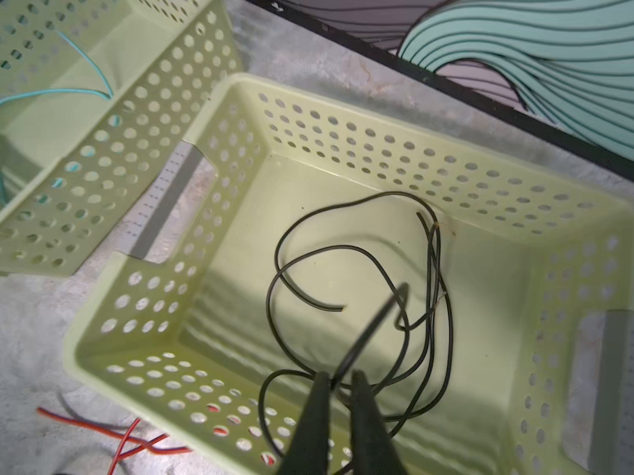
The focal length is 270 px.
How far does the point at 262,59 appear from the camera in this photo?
32.1 cm

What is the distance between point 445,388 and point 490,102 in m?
0.287

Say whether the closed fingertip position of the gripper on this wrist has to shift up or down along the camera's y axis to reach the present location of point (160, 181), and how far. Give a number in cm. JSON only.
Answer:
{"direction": "up", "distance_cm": 8.6}

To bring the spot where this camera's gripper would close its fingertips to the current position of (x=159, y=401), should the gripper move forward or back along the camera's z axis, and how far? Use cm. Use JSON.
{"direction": "forward", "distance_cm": 5.8}

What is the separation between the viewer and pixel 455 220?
0.238m

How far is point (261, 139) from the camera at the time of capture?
10.23 inches

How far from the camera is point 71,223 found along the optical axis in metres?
0.250

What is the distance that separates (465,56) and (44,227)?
1.398ft

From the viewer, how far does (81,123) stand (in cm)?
31.4

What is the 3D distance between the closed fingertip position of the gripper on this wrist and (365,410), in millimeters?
29

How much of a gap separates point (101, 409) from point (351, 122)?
294 millimetres

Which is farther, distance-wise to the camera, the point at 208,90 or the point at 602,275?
the point at 208,90

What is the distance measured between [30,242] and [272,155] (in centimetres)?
20.7

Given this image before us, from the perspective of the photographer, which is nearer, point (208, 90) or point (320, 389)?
point (320, 389)

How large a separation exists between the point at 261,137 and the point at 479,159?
0.188 metres

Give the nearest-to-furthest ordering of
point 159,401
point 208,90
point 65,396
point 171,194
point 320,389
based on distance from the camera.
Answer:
point 320,389
point 159,401
point 171,194
point 65,396
point 208,90

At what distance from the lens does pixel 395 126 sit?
0.613 feet

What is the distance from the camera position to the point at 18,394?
242 millimetres

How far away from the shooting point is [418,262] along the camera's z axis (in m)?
0.231

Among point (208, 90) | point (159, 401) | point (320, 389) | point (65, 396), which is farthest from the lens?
point (208, 90)

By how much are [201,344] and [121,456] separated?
0.091 meters

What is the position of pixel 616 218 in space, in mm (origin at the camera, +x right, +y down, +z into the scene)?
(197, -12, 161)

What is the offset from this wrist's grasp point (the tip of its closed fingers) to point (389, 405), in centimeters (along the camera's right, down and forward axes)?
(4.9, 7.1, 10.8)

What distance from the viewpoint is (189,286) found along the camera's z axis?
0.777 feet

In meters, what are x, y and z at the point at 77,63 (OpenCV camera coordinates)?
(-0.289, -0.197, 0.343)

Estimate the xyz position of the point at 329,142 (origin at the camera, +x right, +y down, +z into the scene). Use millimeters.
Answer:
(12, -78, 231)

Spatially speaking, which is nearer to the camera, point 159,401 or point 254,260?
point 159,401
